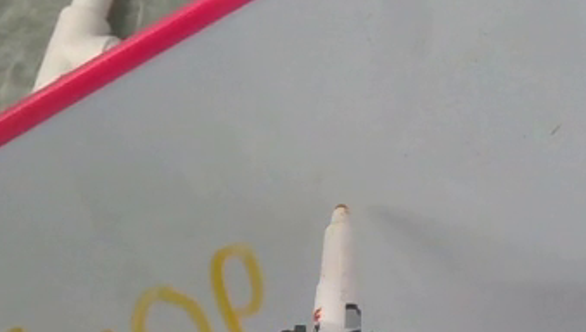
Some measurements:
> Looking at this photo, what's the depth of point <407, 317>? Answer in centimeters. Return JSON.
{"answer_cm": 21.3}
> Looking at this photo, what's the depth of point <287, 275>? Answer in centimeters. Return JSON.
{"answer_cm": 20.5}
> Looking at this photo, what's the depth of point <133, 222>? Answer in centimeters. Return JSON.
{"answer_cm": 19.2}
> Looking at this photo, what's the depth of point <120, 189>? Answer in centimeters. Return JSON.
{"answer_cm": 18.8}
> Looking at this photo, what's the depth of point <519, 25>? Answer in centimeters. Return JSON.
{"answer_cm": 18.6}
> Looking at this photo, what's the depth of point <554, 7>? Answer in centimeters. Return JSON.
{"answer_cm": 18.5}
